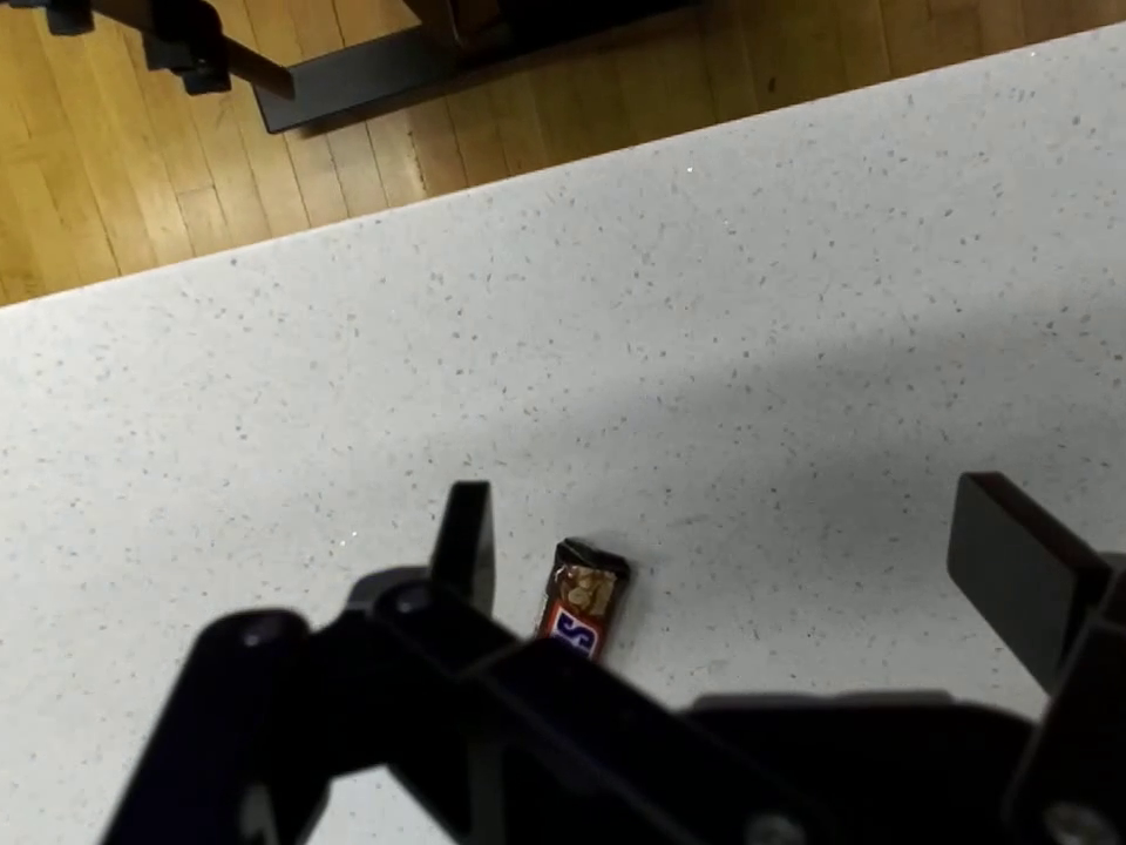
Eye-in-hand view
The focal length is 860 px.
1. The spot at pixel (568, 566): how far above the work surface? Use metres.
Its height is 0.019 m.
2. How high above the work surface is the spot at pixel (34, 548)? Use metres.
Its height is 0.000 m.
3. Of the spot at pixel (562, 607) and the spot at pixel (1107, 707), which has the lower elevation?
It's the spot at pixel (562, 607).
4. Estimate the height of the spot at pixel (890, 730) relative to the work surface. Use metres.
Its height is 0.278 m.
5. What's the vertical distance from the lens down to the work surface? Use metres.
The camera is at 0.359 m.
